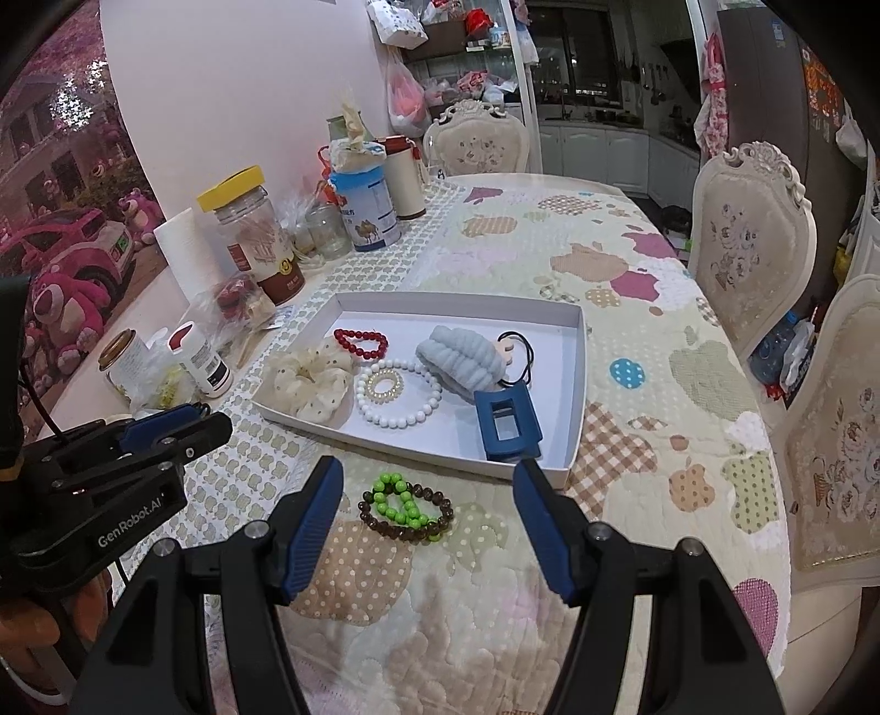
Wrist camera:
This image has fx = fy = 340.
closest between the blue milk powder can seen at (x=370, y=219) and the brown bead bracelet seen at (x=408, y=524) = the brown bead bracelet
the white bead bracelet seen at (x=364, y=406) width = 9 centimeters
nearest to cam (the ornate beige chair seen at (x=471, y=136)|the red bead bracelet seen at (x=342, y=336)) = the red bead bracelet
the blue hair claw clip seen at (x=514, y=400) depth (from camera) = 29 centimeters
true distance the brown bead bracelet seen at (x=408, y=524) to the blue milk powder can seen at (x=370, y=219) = 54 centimeters
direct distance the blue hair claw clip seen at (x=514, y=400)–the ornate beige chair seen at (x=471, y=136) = 145 centimeters
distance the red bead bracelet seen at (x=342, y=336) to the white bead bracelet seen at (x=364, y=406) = 10 centimeters
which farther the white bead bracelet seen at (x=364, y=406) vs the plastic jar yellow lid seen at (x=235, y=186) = the plastic jar yellow lid
